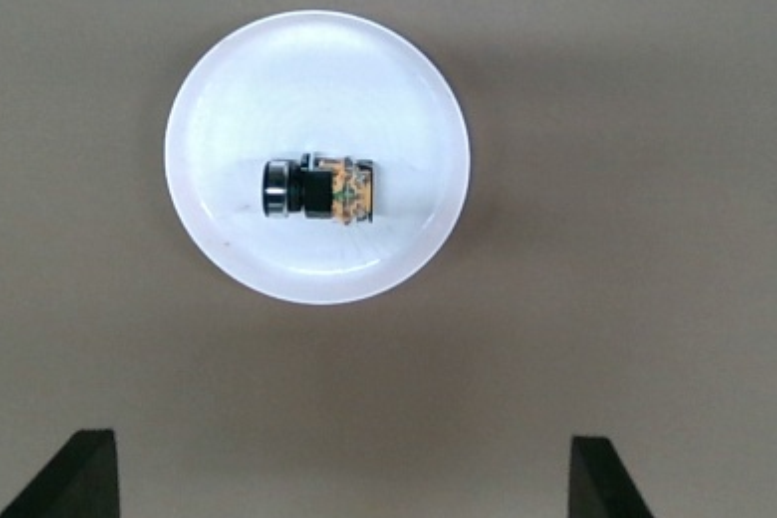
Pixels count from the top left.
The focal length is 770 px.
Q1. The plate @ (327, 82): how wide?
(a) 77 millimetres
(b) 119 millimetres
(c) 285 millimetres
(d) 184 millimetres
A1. (d) 184 millimetres

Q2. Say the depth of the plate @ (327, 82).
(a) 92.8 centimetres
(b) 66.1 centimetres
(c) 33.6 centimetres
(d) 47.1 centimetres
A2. (d) 47.1 centimetres

